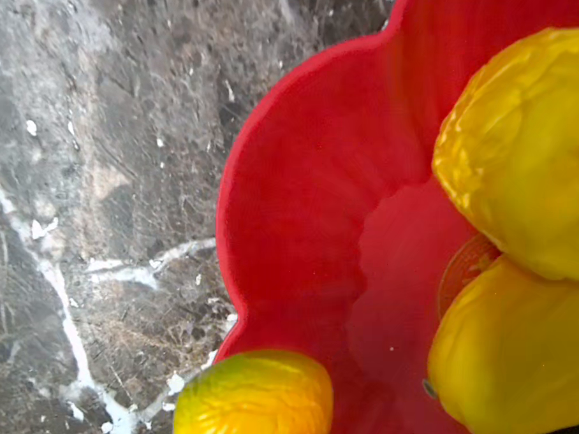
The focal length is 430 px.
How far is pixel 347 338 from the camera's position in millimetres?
184

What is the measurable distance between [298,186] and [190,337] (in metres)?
0.084

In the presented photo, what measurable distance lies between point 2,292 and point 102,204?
0.196 feet

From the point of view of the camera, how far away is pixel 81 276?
17.6 cm

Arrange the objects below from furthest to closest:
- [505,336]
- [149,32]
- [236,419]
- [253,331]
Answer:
[149,32] > [253,331] > [505,336] > [236,419]

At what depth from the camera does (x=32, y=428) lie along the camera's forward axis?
0.183 metres

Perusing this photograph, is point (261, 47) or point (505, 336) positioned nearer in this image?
point (505, 336)

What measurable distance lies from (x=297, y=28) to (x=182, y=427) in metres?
0.142

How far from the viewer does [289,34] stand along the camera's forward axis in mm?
172

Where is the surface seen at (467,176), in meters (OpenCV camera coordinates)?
(0.042, -0.009, 0.111)

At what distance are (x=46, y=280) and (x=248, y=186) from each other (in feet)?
0.357

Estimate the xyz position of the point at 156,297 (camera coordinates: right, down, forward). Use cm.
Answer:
(-5.8, 3.3, 18.0)

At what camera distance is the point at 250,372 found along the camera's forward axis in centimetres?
8.9

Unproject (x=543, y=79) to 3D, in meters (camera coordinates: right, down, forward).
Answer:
(0.056, -0.028, 0.106)

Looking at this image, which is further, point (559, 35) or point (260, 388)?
point (559, 35)

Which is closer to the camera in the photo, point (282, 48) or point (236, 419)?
point (236, 419)

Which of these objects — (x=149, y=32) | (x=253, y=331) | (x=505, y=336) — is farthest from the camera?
(x=149, y=32)

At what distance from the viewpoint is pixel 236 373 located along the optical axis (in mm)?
88

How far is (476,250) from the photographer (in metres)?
0.185

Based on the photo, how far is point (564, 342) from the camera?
0.369ft

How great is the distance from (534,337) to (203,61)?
0.456 ft

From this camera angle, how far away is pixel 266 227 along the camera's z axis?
0.141 meters

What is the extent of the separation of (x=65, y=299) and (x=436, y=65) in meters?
0.166
